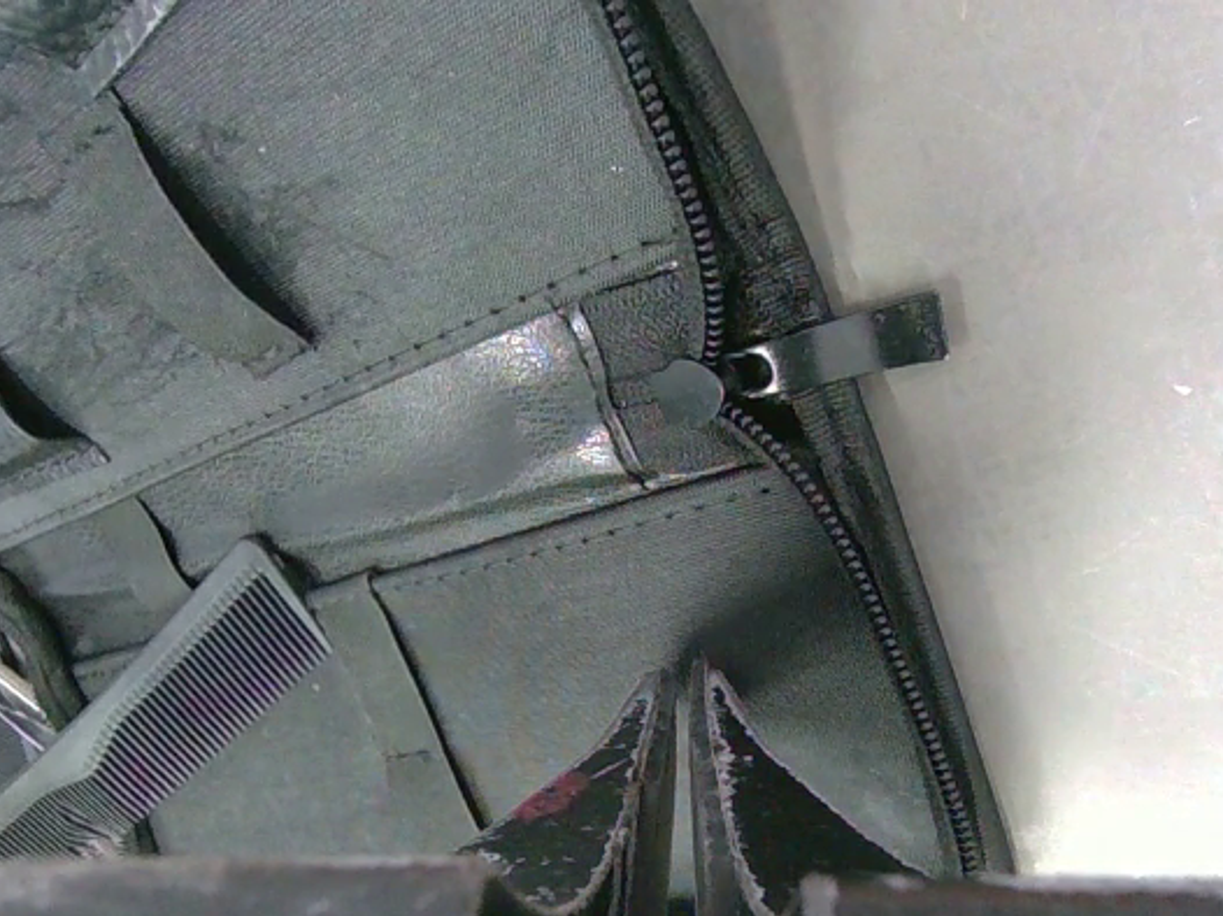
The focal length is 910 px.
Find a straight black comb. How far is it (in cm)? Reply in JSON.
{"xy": [245, 640], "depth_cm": 18.9}
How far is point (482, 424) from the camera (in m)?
0.14
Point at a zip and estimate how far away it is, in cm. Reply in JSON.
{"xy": [817, 498], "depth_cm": 12.5}
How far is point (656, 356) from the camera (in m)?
0.13
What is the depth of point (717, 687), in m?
0.13
